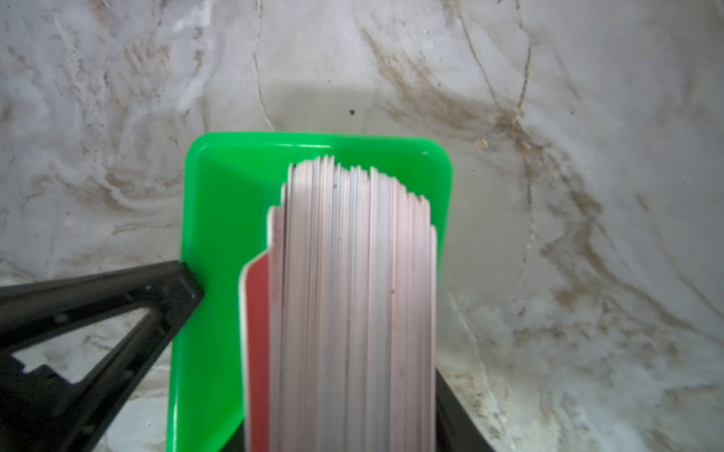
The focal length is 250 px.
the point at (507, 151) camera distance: 118 millimeters
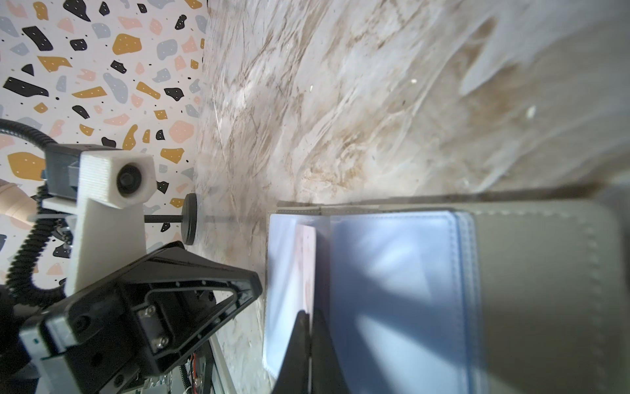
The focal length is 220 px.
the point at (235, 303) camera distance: 141 millimeters
